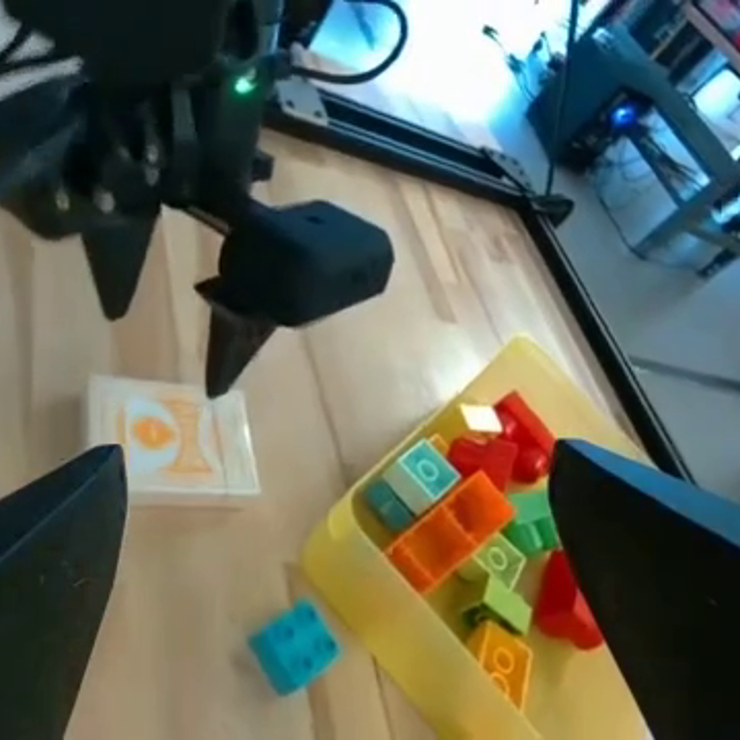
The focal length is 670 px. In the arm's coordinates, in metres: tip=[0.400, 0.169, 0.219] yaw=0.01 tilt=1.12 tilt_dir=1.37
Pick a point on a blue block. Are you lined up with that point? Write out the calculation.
Blue block: pixel (297, 648)
Spot straight below the gripper: below the image
Offset right in the image ≈ 0.088 m
Offset up in the image ≈ 0.050 m
Image right, in the arm's axes = (cos(yaw), sin(yaw)) = (cos(0.01), sin(0.01)) = (1.000, 0.010)
Image up, in the arm's axes = (-sin(yaw), cos(yaw)) = (-0.010, 1.000)
Move = offset right * image right + offset up * image up = 0.088 * (1.000, 0.010) + 0.050 * (-0.010, 1.000) = (0.087, 0.051) m
New position = tip + move = (0.400, 0.169) + (0.087, 0.051) = (0.487, 0.220) m
Distance to move = sqrt(0.087^2 + 0.051^2) = 0.101 m
Lined up (within 0.02 m)? 0.101 >= 0.02, so no
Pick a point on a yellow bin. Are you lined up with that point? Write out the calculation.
Yellow bin: pixel (405, 625)
Spot straight below the gripper: below the image
Offset right in the image ≈ 0.136 m
Offset up in the image ≈ 0.061 m
Image right, in the arm's axes = (cos(yaw), sin(yaw)) = (cos(0.01), sin(0.01)) = (1.000, 0.010)
Image up, in the arm's axes = (-sin(yaw), cos(yaw)) = (-0.010, 1.000)
Move = offset right * image right + offset up * image up = 0.136 * (1.000, 0.010) + 0.061 * (-0.010, 1.000) = (0.135, 0.062) m
New position = tip + move = (0.400, 0.169) + (0.135, 0.062) = (0.535, 0.231) m
Distance to move = sqrt(0.135^2 + 0.062^2) = 0.149 m
Lined up (within 0.02 m)? 0.149 >= 0.02, so no
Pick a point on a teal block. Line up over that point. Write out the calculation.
Teal block: pixel (420, 473)
Spot straight below the gripper: below the image
Offset right in the image ≈ 0.157 m
Offset up in the image ≈ 0.151 m
Image right, in the arm's axes = (cos(yaw), sin(yaw)) = (cos(0.01), sin(0.01)) = (1.000, 0.010)
Image up, in the arm's axes = (-sin(yaw), cos(yaw)) = (-0.010, 1.000)
Move = offset right * image right + offset up * image up = 0.157 * (1.000, 0.010) + 0.151 * (-0.010, 1.000) = (0.155, 0.153) m
New position = tip + move = (0.400, 0.169) + (0.155, 0.153) = (0.555, 0.322) m
Distance to move = sqrt(0.155^2 + 0.153^2) = 0.218 m
Lined up already (within 0.02 m)? 0.218 >= 0.02, so no
